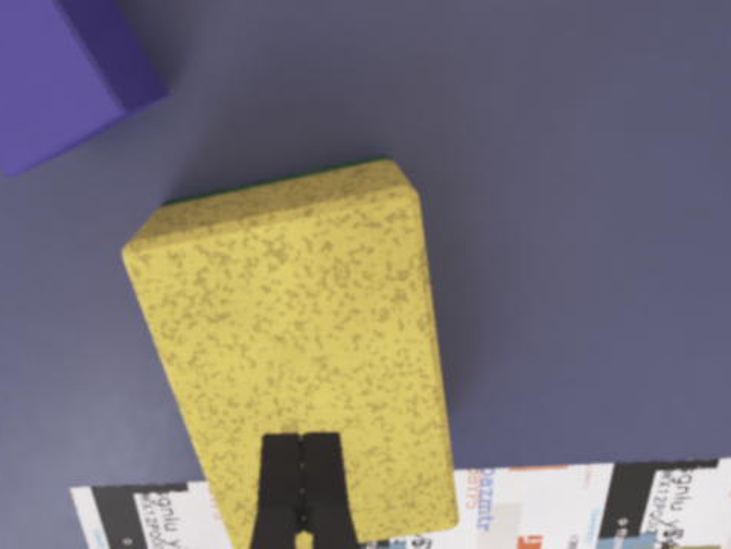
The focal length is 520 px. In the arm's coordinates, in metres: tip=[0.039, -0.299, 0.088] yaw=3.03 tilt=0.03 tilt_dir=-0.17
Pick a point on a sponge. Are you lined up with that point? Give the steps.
Sponge: at (305, 337)
Where the gripper would land: (301, 386)
Error right in the picture ≈ 0.001 m
Error up in the picture ≈ 0.014 m
Picture right, in the arm's axes = (cos(yaw), sin(yaw)) = (cos(3.03), sin(3.03)) = (-0.994, 0.111)
Picture up, in the arm's axes = (-sin(yaw), cos(yaw)) = (-0.111, -0.994)
Move = error right * picture right + error up * picture up = 0.001 * (-0.994, 0.111) + 0.014 * (-0.111, -0.994) = (-0.003, -0.014) m
Target = tip + move = (0.039, -0.299) + (-0.003, -0.014) = (0.036, -0.313) m
Distance to move = sqrt((-0.003)^2 + (-0.014)^2) = 0.014 m
Lined up (within 0.02 m)? 0.014 < 0.02, so yes
